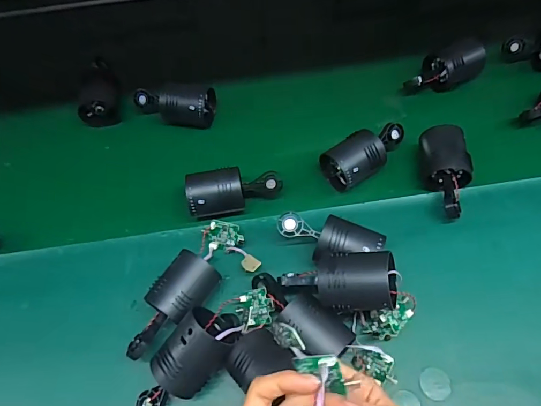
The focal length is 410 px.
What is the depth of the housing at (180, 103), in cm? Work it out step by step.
Edges: (133, 101), (216, 107)
Physical span ≈ 12.0 cm
Span in pixels = √((216 − 133)² + (107 − 101)²) = 83 px
Distance = focal length × physical span ÷ span in pixels = 410 × 12.0 ÷ 83 = 59.3 cm
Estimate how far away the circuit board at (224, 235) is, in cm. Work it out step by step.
Edges: (207, 233), (245, 240)
Physical span ≈ 4.4 cm
Span in pixels = √((245 − 207)² + (240 − 233)²) = 39 px
Distance = focal length × physical span ÷ span in pixels = 410 × 4.4 ÷ 39 = 46.3 cm
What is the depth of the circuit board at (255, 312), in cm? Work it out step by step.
Edges: (249, 290), (261, 327)
Physical span ≈ 4.0 cm
Span in pixels = √((261 − 249)² + (327 − 290)²) = 39 px
Distance = focal length × physical span ÷ span in pixels = 410 × 4.0 ÷ 39 = 42.1 cm
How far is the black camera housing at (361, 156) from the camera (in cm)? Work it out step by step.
Edges: (326, 178), (402, 126)
Physical span ≈ 11.8 cm
Span in pixels = √((402 − 326)² + (178 − 126)²) = 92 px
Distance = focal length × physical span ÷ span in pixels = 410 × 11.8 ÷ 92 = 52.6 cm
